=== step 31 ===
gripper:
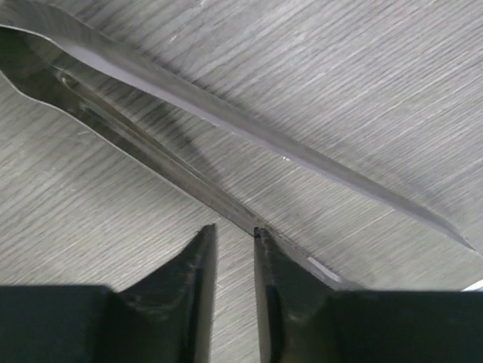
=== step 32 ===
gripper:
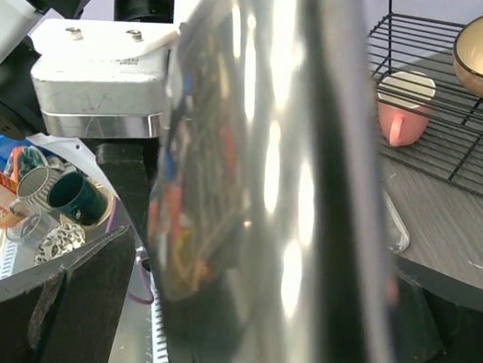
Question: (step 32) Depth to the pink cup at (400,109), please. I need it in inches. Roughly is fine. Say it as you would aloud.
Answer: twenty-one inches

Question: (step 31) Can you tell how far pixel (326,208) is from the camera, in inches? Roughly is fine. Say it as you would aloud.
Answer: eight inches

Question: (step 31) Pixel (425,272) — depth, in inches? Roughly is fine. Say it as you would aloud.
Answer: ten inches

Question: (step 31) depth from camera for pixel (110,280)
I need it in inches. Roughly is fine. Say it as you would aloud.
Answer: seven inches

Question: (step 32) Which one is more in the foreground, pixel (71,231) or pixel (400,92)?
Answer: pixel (400,92)

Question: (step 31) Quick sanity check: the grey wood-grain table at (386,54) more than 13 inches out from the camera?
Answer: nope

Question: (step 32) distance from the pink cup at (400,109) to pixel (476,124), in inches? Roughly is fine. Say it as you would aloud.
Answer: seven inches

